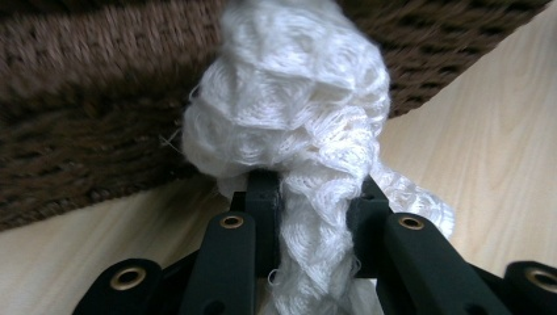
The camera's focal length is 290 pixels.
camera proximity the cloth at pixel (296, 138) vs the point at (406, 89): the cloth at pixel (296, 138)
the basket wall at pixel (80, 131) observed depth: 8 cm
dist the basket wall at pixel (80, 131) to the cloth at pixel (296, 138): 6 cm
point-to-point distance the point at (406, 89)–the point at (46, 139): 14 cm
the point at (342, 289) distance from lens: 7 cm
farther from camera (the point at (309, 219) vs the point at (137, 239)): the point at (137, 239)
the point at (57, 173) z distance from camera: 9 cm
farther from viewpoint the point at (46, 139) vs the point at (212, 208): the point at (212, 208)
